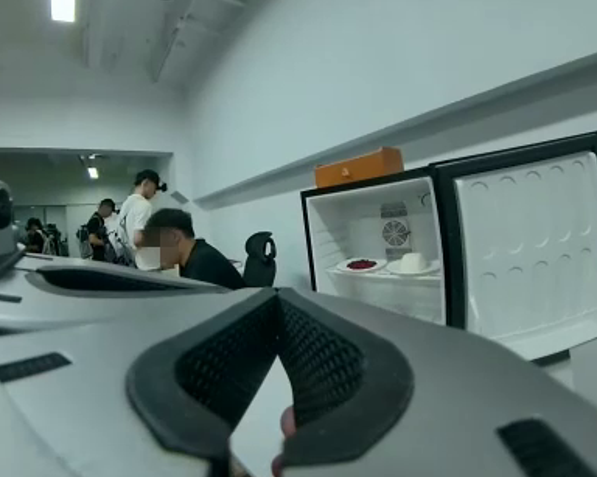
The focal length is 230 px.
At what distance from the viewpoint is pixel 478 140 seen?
2.500ft

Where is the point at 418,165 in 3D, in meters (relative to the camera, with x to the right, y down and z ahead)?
(0.551, -0.307, 0.966)

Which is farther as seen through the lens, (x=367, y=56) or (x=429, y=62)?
(x=367, y=56)

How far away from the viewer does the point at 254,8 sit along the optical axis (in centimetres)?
133.7

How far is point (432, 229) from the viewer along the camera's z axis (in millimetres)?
674

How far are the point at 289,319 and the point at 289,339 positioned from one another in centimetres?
1.0

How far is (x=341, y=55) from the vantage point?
0.96 metres

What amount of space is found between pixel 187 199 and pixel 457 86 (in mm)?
2918

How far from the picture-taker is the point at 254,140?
1.62m

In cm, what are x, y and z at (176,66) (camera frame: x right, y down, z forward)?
(-153.5, -207.2, 215.6)

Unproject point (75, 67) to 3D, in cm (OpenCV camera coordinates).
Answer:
(-273.5, -187.7, 161.1)

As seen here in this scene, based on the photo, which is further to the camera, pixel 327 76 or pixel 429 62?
pixel 327 76

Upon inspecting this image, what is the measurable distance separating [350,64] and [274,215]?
1.22 metres

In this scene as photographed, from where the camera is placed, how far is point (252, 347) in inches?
3.90

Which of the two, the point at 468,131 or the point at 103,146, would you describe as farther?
the point at 103,146

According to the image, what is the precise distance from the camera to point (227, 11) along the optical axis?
4.888 ft

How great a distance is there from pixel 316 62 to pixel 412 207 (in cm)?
100.1

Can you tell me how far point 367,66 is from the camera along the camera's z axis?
2.908ft

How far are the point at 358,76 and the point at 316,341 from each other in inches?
47.42

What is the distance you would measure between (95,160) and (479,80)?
5606 mm

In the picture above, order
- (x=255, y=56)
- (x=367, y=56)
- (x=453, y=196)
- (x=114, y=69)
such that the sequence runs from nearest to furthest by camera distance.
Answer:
(x=453, y=196) → (x=367, y=56) → (x=255, y=56) → (x=114, y=69)

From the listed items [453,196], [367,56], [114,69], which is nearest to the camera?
[453,196]

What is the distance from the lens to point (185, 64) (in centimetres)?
217.0
